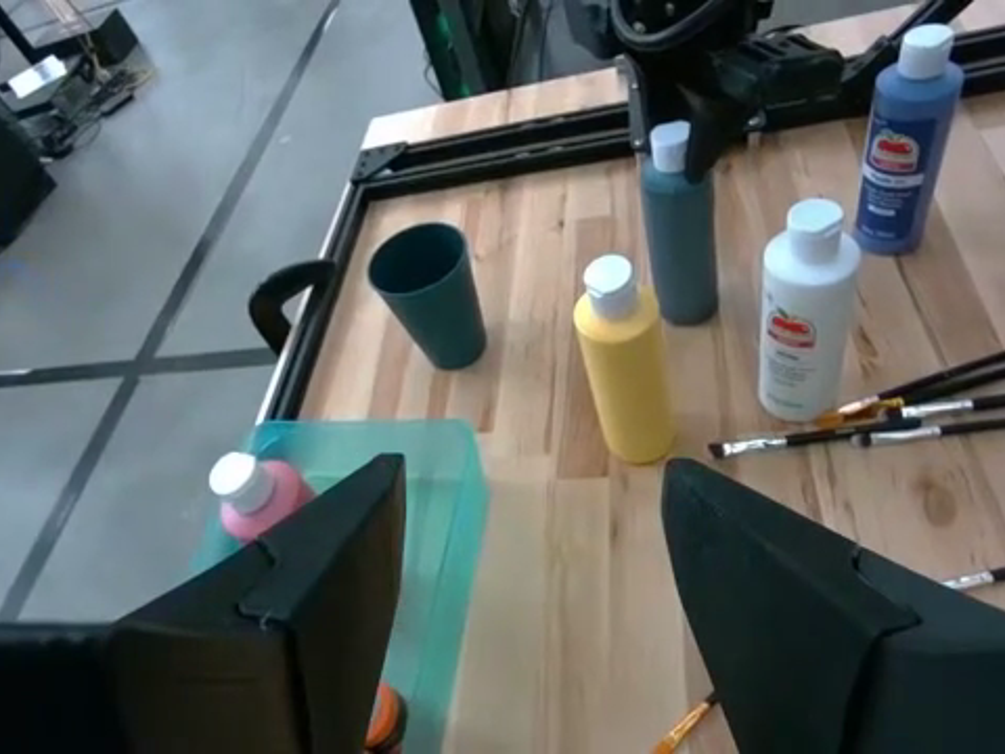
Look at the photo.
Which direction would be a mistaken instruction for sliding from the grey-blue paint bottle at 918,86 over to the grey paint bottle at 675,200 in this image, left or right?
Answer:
right
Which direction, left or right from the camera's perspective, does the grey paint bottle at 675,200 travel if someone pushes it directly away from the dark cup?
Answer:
right
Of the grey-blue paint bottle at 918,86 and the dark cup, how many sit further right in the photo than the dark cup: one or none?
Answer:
one
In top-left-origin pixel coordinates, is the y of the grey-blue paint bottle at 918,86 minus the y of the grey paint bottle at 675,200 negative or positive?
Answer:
negative
